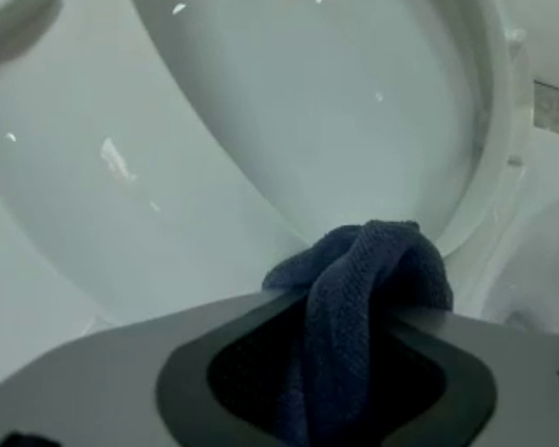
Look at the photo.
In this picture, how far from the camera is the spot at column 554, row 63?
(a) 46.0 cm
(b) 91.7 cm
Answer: (a)
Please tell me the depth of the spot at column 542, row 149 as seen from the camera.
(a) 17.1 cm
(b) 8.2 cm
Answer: (a)
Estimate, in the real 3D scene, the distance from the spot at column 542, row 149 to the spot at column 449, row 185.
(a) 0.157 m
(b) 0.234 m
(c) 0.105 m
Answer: (c)
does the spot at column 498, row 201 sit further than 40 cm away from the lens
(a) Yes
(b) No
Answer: (b)
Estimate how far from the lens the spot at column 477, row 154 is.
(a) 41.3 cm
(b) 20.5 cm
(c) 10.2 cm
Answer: (b)
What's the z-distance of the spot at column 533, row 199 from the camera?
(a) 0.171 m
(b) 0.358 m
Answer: (a)
